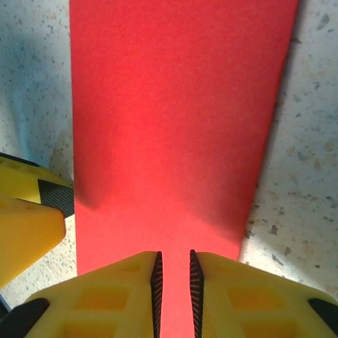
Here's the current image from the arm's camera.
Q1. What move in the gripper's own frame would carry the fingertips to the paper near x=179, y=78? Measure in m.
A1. 0.001 meters to the right, 0.048 meters up, 0.038 meters forward

